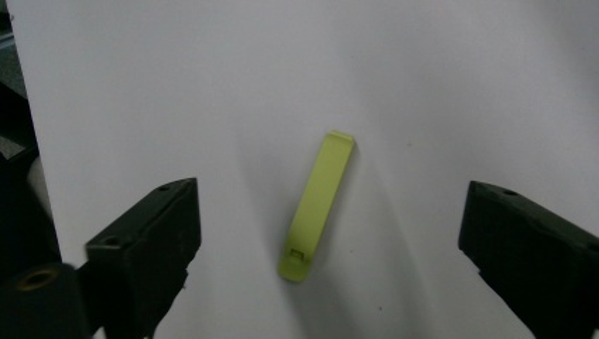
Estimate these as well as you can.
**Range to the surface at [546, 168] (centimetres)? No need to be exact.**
13 centimetres

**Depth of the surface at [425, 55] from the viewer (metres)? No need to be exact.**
0.15 metres

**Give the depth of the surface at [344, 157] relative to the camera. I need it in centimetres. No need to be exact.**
14 centimetres

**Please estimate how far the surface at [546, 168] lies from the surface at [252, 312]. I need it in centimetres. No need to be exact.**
15 centimetres

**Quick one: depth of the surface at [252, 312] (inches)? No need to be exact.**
5 inches

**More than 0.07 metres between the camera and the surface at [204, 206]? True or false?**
true

